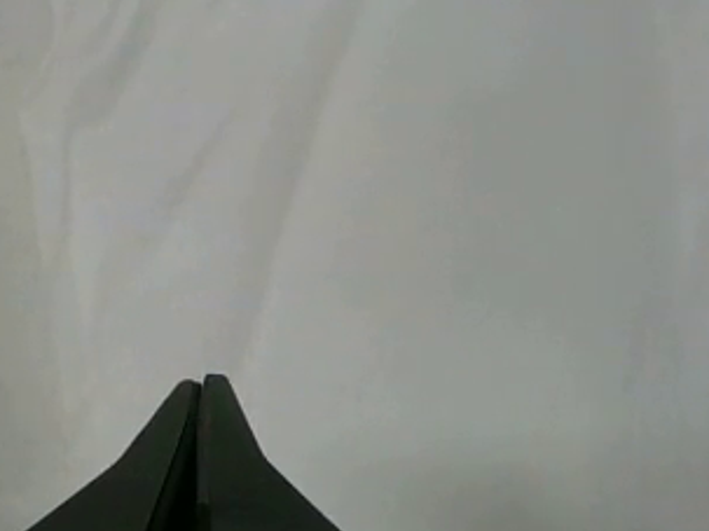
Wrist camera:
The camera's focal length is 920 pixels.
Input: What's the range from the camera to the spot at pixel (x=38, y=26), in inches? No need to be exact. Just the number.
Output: 15
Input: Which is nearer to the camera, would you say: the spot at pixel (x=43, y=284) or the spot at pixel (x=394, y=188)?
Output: spot at pixel (x=394, y=188)
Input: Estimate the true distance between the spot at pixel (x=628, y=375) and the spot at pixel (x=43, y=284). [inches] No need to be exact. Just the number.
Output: 9
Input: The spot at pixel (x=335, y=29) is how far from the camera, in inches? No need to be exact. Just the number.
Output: 12
